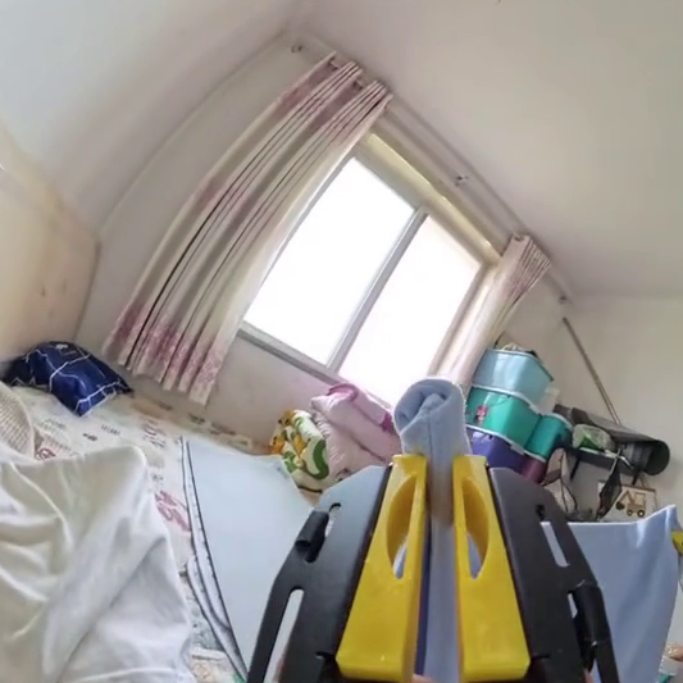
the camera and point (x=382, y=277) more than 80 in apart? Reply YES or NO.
YES.
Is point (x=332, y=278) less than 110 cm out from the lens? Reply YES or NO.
NO.
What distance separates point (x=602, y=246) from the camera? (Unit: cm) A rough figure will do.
The depth is 241 cm.
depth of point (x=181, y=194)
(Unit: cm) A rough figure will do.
Maybe 199 cm.
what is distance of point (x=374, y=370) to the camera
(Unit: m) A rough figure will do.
About 2.68 m.
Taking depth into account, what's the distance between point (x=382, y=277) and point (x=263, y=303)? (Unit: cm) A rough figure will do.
Just about 87 cm.
